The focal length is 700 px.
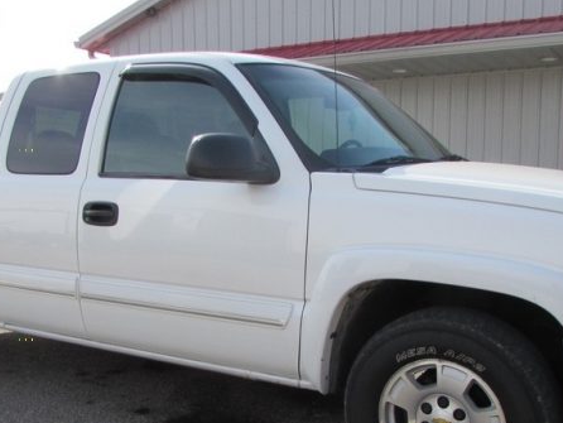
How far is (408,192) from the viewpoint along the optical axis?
2786 mm

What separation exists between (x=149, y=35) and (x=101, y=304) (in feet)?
34.3

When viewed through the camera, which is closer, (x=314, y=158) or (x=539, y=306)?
(x=539, y=306)

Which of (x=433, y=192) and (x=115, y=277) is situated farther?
(x=115, y=277)

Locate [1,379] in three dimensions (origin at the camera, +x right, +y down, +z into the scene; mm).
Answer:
(-1938, 1162, 4717)

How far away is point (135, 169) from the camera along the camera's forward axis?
3571 millimetres

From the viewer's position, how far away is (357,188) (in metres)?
2.89

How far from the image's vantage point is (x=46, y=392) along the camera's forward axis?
4420mm

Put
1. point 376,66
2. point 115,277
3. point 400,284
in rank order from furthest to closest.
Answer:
point 376,66, point 115,277, point 400,284

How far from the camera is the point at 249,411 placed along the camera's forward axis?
408cm

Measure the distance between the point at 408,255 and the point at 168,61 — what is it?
1.72 m

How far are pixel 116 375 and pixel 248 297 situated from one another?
2.05 metres

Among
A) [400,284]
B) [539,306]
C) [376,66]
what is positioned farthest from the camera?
[376,66]

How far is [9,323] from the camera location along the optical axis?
407 centimetres

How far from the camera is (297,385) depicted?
3.08 metres

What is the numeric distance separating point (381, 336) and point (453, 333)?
1.02ft

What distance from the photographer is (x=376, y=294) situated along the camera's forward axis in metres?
3.02

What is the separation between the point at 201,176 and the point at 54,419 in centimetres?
189

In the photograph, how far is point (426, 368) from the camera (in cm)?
276

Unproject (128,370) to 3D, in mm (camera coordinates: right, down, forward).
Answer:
(-1091, 1130, 4858)

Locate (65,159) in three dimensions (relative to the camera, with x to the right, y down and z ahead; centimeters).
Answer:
(-118, -28, 383)

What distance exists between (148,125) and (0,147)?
1.10 metres
